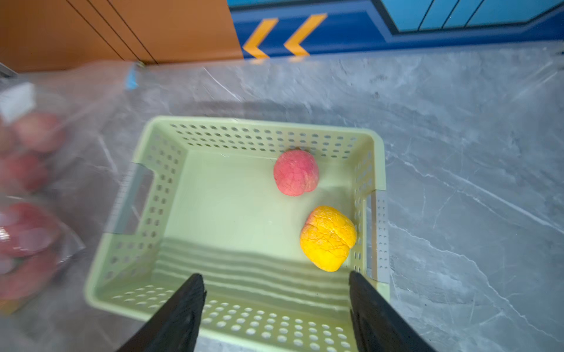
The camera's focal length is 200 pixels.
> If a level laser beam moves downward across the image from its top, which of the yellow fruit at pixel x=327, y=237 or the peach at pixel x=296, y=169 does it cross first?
the peach
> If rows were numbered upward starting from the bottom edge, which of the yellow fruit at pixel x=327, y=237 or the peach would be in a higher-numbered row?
the peach
